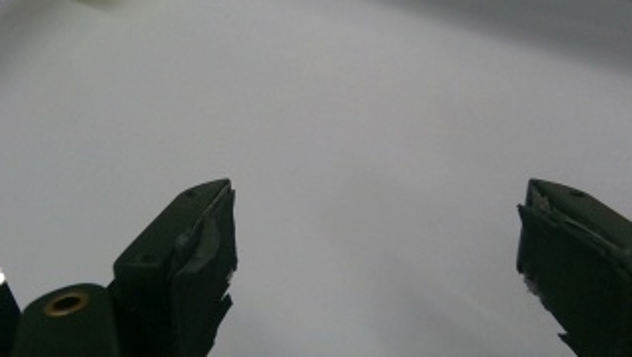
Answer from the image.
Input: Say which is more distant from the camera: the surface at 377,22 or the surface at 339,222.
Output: The surface at 377,22
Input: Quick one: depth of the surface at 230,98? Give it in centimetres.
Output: About 25.7 centimeters
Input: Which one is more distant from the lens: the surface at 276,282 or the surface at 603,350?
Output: The surface at 276,282
